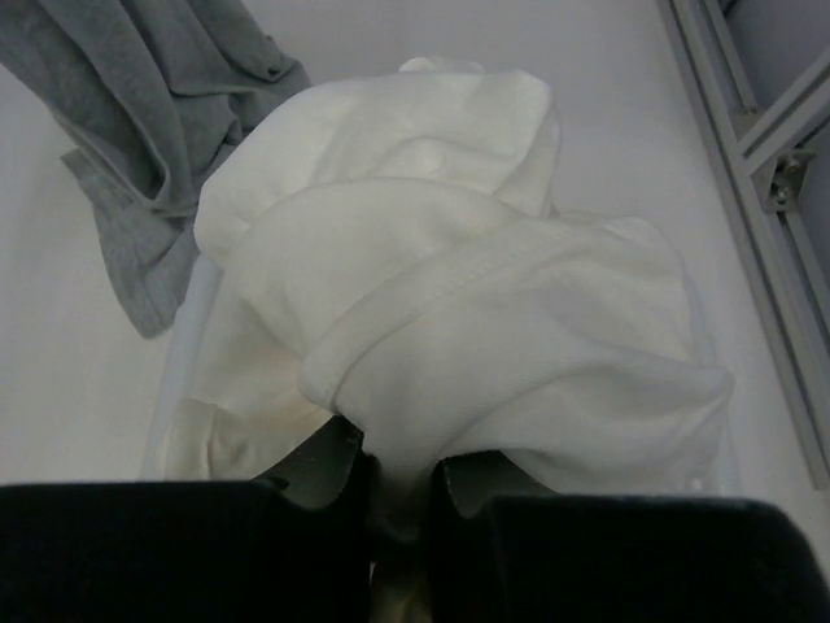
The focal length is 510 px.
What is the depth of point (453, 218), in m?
0.107
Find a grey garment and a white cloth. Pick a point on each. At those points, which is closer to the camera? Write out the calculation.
Grey garment: at (157, 85), depth ≈ 36.2 cm
White cloth: at (398, 288), depth ≈ 9.7 cm
Comparison: 9.7 < 36.2
Closer to the camera: white cloth
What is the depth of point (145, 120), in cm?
36.1
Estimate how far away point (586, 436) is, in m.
0.098
